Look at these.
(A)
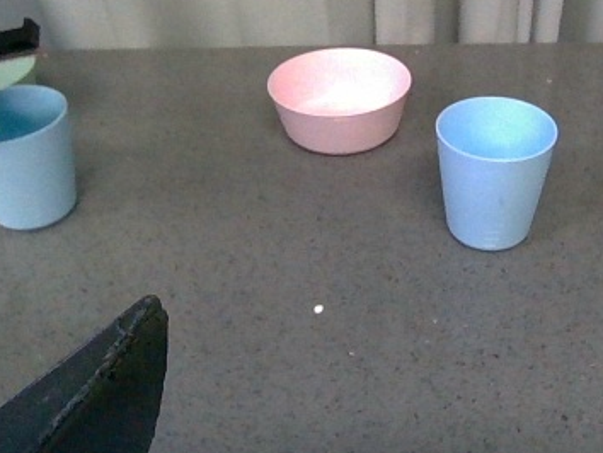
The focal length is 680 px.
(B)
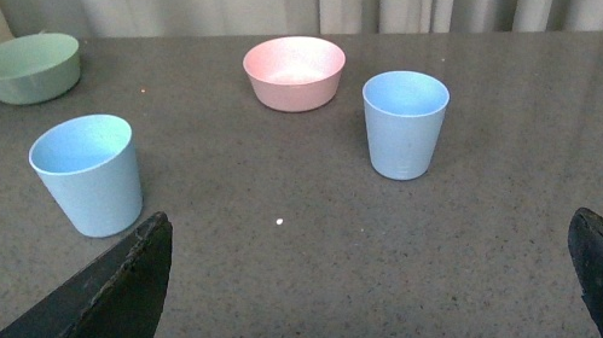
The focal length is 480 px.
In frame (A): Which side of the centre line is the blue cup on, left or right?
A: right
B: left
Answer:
A: right
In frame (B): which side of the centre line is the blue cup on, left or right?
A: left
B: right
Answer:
B: right
